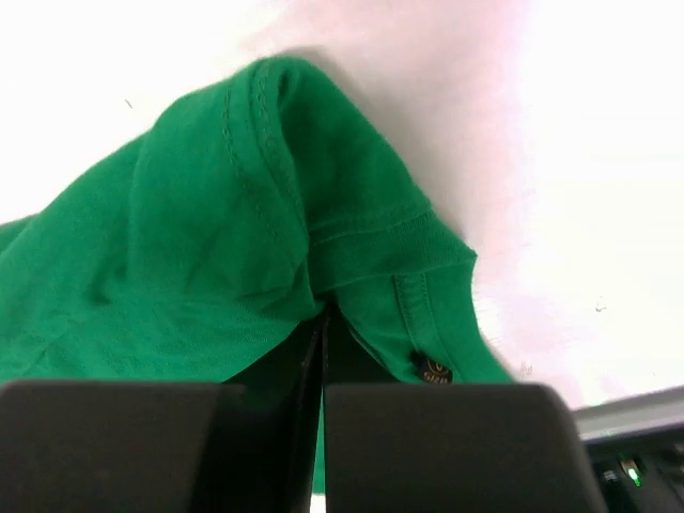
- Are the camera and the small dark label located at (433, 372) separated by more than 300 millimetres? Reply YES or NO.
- NO
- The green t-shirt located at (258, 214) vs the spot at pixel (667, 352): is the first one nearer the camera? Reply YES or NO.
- YES
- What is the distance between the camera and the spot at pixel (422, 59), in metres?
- I'd say 0.088 metres.
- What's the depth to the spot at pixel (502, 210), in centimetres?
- I'd estimate 12.0 centimetres.
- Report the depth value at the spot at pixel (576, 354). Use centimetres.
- That's 18.0 centimetres.
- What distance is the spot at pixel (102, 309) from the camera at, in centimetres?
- It's about 12.8 centimetres away.
